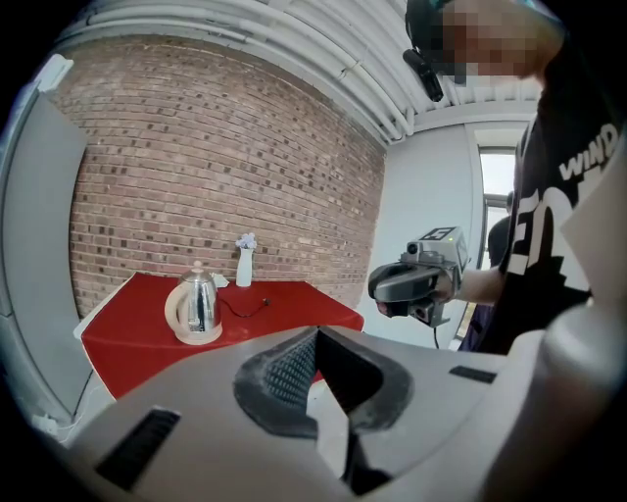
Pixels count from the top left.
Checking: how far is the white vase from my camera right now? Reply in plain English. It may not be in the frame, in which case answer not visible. The white vase appears at a camera distance of 86.2 centimetres.
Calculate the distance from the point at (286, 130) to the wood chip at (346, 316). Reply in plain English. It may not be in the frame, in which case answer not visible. not visible
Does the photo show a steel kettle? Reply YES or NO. YES
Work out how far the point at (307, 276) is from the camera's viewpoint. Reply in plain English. The distance between the camera and the point at (307, 276) comes out to 127.7 centimetres.
